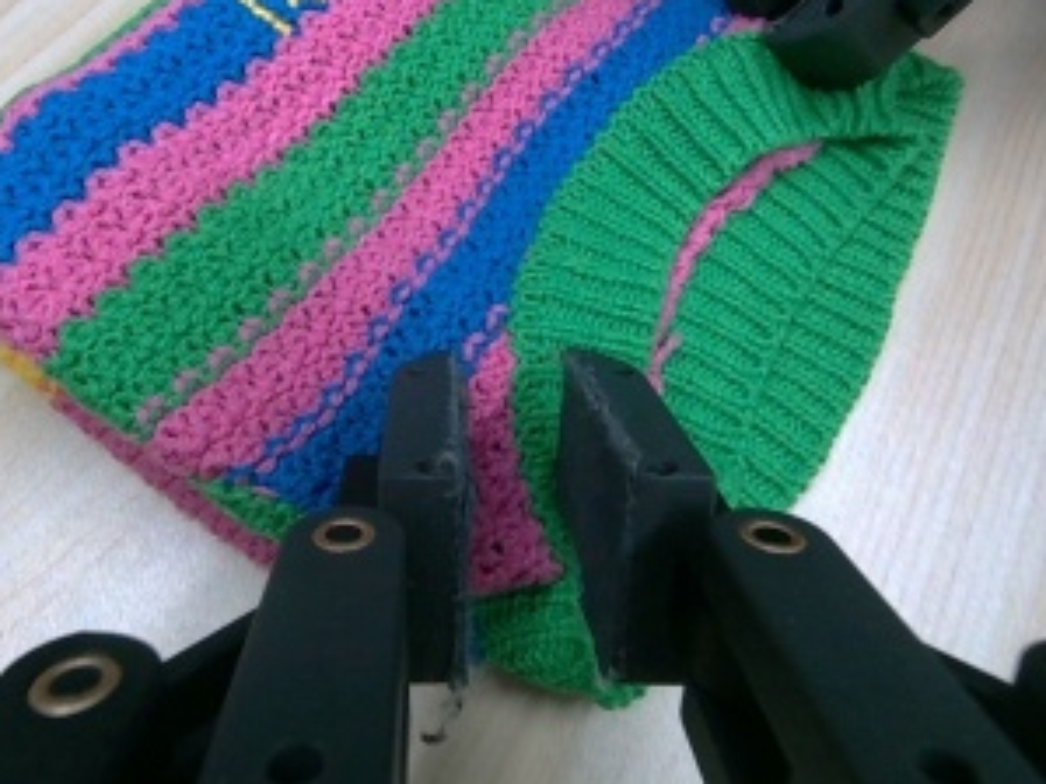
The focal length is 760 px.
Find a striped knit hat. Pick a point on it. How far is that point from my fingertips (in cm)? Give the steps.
Where the fingertips would meet: pixel (513, 411), depth ≈ 11.2 cm
Striped knit hat: pixel (400, 152), depth ≈ 10.8 cm
Ahead = object depth - fingertip depth = 10.8 - 11.2 = -0.4 cm
Right of the fingertips ≈ -1.6 cm
Down from the fingertips ≈ -3.7 cm
Total distance = √(ahead² + right² + down²) = √((-0.4)² + (-1.6)² + (-3.7)²) = 4.1 cm
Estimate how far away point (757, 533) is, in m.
0.069
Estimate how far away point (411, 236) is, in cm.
10.2
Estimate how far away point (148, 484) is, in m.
0.117
